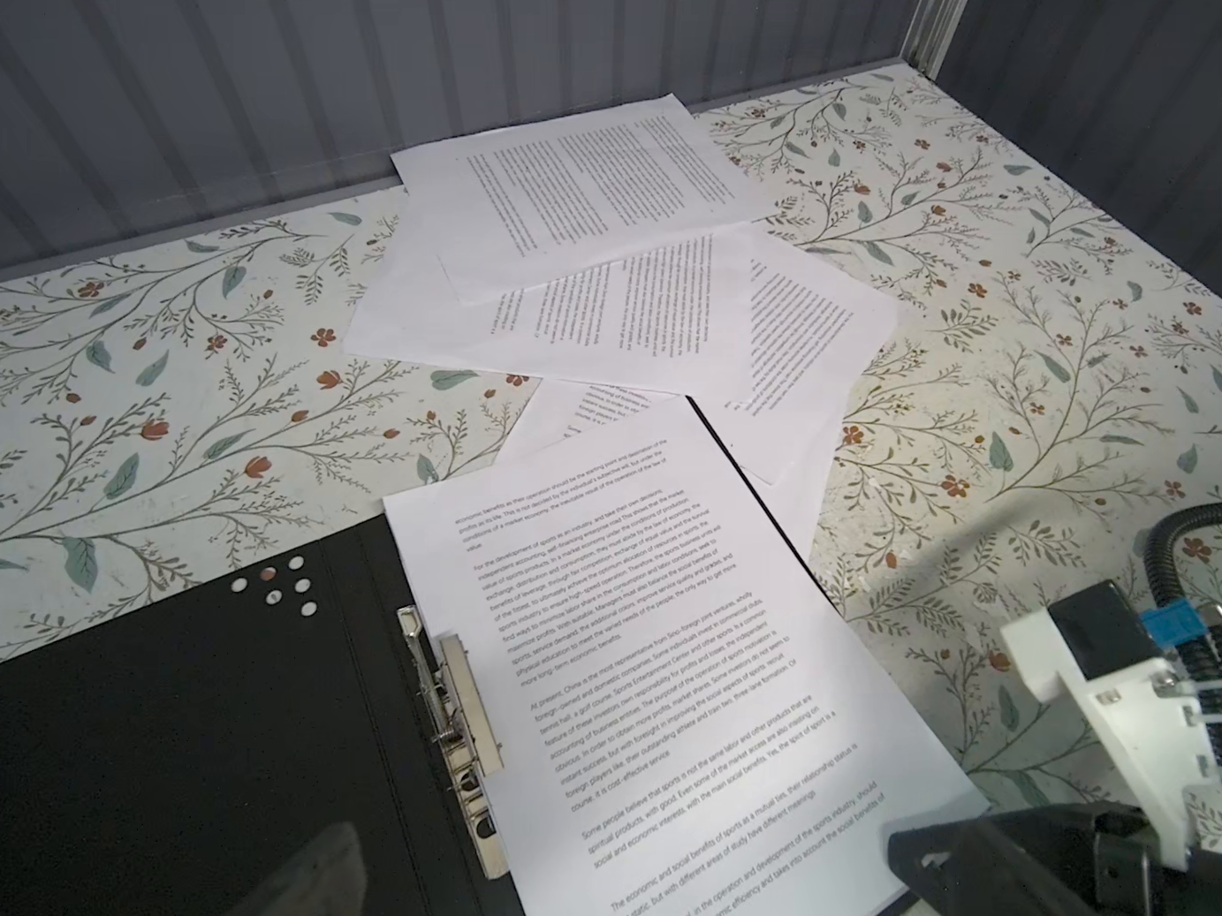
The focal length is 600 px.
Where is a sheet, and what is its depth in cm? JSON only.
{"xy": [720, 753], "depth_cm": 31.0}
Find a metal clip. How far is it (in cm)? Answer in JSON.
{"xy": [450, 695], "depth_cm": 30.6}
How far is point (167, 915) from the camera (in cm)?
25.8
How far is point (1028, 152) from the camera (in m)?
0.701
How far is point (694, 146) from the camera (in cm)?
58.7
